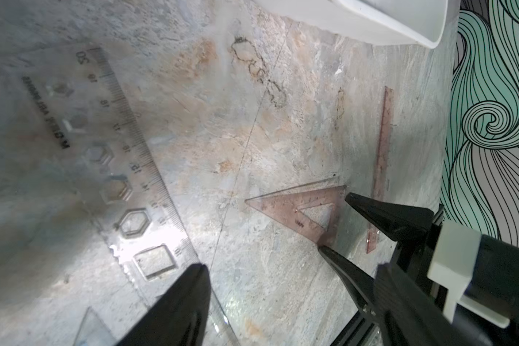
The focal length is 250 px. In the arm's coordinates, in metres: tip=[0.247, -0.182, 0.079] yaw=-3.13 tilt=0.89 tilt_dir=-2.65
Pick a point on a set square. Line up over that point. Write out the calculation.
Set square: pixel (299, 213)
Where the gripper would land: (200, 219)
Offset right in the image ≈ 0.091 m
Offset up in the image ≈ -0.025 m (measured in the arm's xy plane; from this camera angle, the point appears above the landing spot)
Image right, in the arm's axes = (cos(yaw), sin(yaw)) = (cos(-3.13), sin(-3.13)) = (-1.000, -0.012)
Image up, in the arm's axes = (-sin(yaw), cos(yaw)) = (0.012, -1.000)
Move = offset right × image right + offset up × image up = 0.091 × (-1.000, -0.012) + (-0.025) × (0.012, -1.000) = (-0.091, 0.024) m
Target = tip + move = (0.247, -0.182) + (-0.091, 0.024) = (0.156, -0.158) m
Distance to move = √((-0.091)² + 0.024²) = 0.094 m
Already lined up (within 0.02 m)? 0.094 ≥ 0.02, so no
